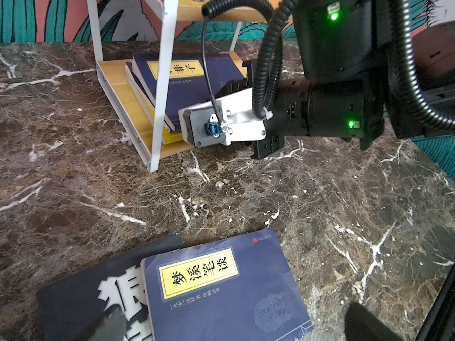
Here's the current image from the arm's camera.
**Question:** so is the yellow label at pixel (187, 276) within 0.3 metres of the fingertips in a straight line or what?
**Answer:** yes

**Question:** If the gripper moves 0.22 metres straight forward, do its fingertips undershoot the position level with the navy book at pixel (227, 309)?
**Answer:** no

